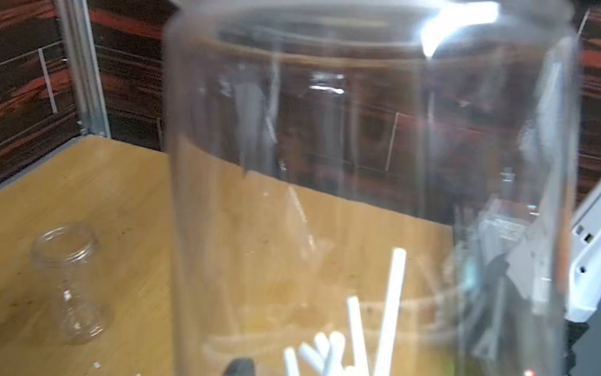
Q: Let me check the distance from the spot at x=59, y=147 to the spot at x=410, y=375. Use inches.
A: They're about 32.2 inches apart.
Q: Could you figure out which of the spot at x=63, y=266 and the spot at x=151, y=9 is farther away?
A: The farther one is the spot at x=151, y=9.
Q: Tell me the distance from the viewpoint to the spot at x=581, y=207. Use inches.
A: Approximately 13.5 inches.
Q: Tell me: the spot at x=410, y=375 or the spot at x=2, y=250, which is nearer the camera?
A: Pretty sure it's the spot at x=410, y=375.
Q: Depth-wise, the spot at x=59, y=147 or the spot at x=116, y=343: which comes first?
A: The closer one is the spot at x=116, y=343.
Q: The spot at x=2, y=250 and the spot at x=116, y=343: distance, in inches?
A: 8.7 inches or so.
